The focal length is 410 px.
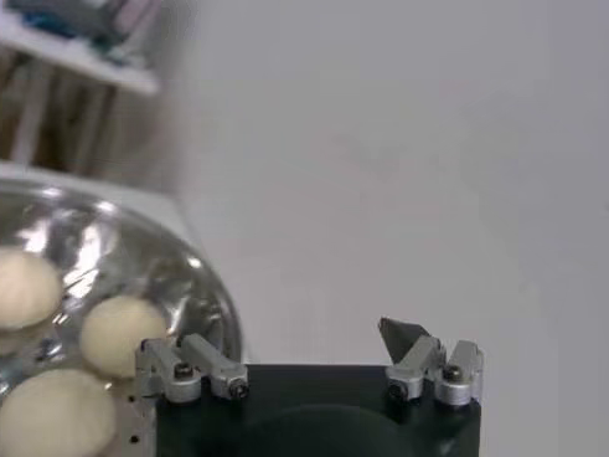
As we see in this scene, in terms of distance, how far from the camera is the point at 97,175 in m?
1.523

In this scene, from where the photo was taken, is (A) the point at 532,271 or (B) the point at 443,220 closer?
(A) the point at 532,271

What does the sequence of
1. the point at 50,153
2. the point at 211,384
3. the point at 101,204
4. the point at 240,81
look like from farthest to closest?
the point at 50,153, the point at 240,81, the point at 101,204, the point at 211,384

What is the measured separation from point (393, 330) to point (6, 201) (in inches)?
14.65

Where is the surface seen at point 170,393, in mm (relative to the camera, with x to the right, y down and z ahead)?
(-47, 57, 138)

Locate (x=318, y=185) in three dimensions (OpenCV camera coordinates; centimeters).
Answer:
(1.9, -6.3, 60.8)

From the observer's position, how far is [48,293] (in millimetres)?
335

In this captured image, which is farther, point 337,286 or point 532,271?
point 337,286

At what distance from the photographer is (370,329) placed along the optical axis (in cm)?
49.8

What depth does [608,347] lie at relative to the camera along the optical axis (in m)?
0.328

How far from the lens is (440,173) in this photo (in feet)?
1.511

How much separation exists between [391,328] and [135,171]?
1164mm

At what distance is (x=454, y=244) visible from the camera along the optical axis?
1.427ft

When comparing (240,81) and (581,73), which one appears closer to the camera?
(581,73)

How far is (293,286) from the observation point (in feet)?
2.019

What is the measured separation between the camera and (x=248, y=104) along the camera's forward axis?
788 millimetres

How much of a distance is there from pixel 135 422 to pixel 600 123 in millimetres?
459

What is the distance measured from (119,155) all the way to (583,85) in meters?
1.331

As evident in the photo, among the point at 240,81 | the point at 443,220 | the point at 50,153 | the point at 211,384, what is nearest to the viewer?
the point at 211,384

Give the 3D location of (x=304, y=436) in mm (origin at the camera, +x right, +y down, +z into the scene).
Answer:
(0, 63, 123)

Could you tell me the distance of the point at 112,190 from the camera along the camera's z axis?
0.848 metres

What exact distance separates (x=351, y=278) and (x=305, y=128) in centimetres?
25.9

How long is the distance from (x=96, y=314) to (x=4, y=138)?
1.651 metres
